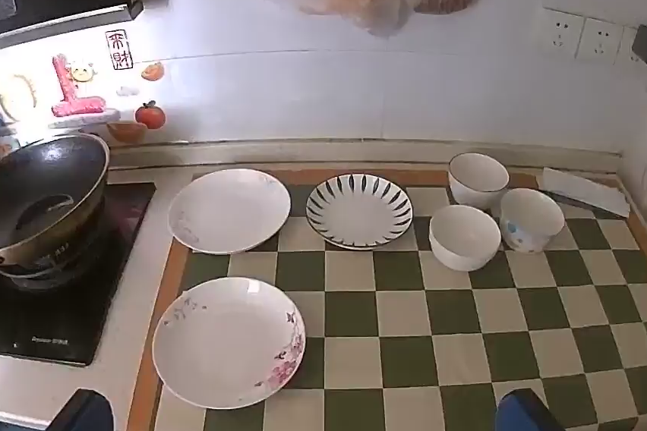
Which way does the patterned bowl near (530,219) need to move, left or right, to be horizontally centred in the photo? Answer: Left
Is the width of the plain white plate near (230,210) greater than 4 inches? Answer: Yes
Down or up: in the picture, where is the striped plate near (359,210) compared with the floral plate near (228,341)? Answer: Up
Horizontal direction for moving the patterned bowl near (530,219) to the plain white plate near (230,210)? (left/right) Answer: Left
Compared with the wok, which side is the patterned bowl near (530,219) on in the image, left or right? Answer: Right
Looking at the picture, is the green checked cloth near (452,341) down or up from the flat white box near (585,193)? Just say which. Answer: Down
